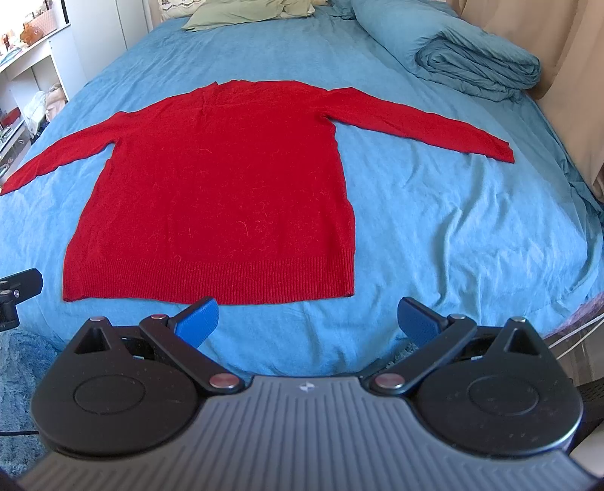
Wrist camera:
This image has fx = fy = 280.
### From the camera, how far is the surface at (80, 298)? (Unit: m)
0.237 m.

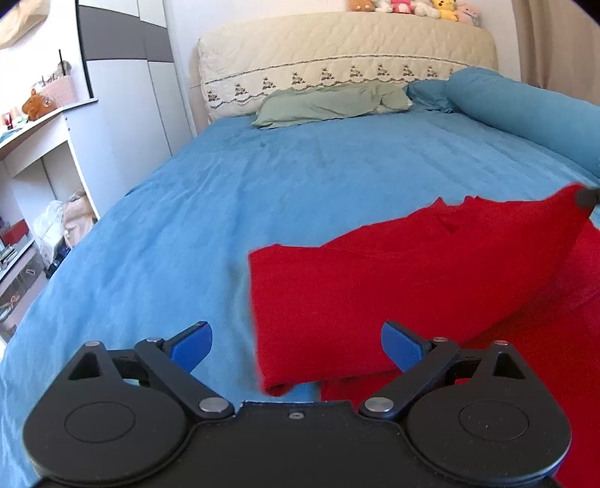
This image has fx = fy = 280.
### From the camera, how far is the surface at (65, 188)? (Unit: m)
0.682 m.

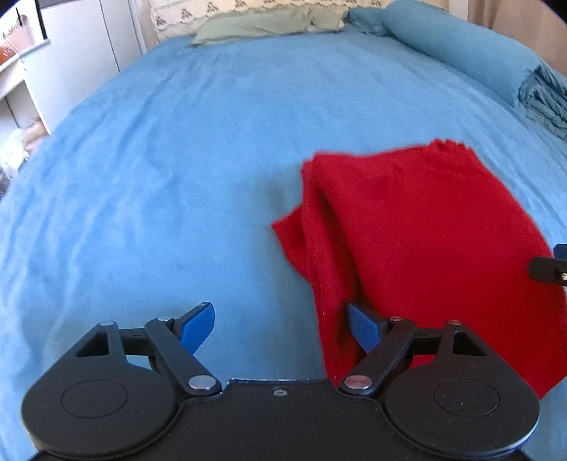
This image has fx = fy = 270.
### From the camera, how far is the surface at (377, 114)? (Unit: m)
0.326 m.

